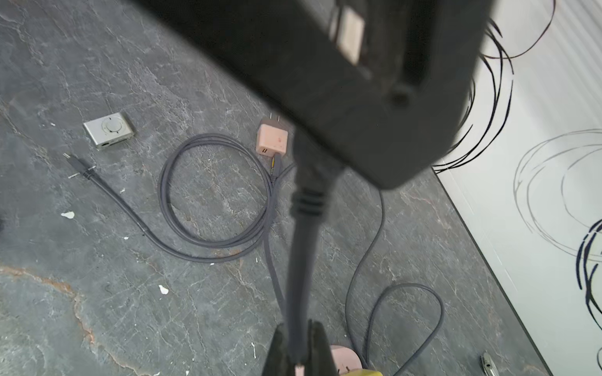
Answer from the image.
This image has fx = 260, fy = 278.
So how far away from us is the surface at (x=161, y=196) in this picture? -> The depth is 30.3 cm.
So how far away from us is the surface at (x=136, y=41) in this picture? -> The depth is 35.5 cm.
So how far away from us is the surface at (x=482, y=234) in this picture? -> The depth is 54.4 cm.
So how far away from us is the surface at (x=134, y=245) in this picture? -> The depth is 27.6 cm.
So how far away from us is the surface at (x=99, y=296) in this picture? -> The depth is 25.0 cm.
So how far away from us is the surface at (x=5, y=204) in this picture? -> The depth is 24.2 cm.
